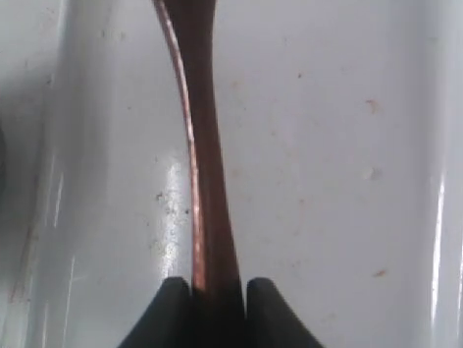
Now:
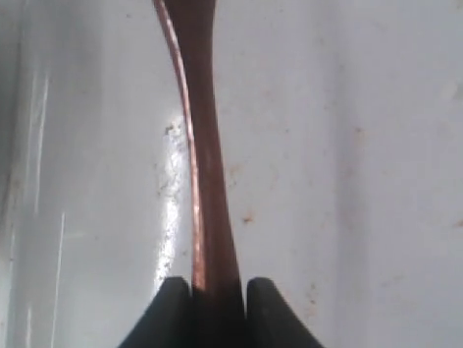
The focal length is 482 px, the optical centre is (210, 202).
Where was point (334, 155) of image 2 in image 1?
[285, 219]
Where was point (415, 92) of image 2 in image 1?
[343, 174]
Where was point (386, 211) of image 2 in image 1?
[324, 263]
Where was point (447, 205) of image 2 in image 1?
[368, 259]
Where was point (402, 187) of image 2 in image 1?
[335, 244]
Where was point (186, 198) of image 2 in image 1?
[172, 250]
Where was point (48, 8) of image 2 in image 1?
[66, 98]
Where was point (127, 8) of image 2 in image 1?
[128, 101]
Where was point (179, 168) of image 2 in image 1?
[166, 228]
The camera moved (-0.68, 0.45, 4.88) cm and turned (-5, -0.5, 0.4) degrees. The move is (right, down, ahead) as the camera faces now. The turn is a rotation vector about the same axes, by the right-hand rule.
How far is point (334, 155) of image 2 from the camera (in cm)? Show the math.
Match in image 1: (285, 219)
Lens distortion: small
Without the rotation = (285, 219) rotated by (5, 0.5, -0.4) degrees = (289, 176)
Shift in x = 289 − 334 = -45 px
Pixels from centre = 289 − 210 = 79 px
Depth = (focal length × move right − pixels from centre × move ahead) ÷ shift = (482 × (-0.68) − 79 × 4.88) ÷ (-45) = (-327.76 − 385.52) ÷ (-45) = -713.28 ÷ (-45) = 15.9 cm
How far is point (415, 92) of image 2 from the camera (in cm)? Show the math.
Match in image 1: (343, 174)
Lens distortion: small
Without the rotation = (343, 174) rotated by (5, 0.5, -0.4) degrees = (348, 130)
Shift in x = 348 − 415 = -67 px
Pixels from centre = 348 − 210 = 138 px
Depth = (focal length × move right − pixels from centre × move ahead) ÷ shift = (482 × (-0.68) − 138 × 4.88) ÷ (-67) = (-327.76 − 673.44) ÷ (-67) = -1001.2 ÷ (-67) = 14.9 cm
